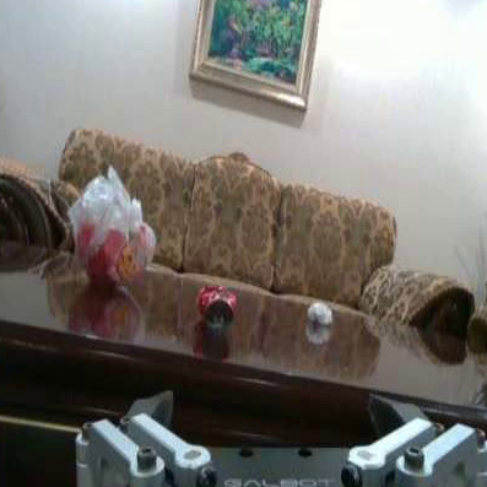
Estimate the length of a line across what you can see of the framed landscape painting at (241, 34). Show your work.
Real size: about 77.3 cm
Edges: (196, 29), (315, 44)
Size in the image = sqrt((315 - 196)^2 + (44 - 29)^2) = 120 px
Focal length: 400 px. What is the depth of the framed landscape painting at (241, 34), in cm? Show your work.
Distance = focal length * real size / size in the image = 400 * 77.3 / 120 = 257.7 cm
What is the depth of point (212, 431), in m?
0.561
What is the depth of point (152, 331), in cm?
59.9
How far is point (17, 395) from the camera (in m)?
0.519
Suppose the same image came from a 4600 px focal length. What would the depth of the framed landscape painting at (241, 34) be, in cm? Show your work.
Distance = focal length * real size / size in the image = 4600 * 77.3 / 120 = 2963.2 cm
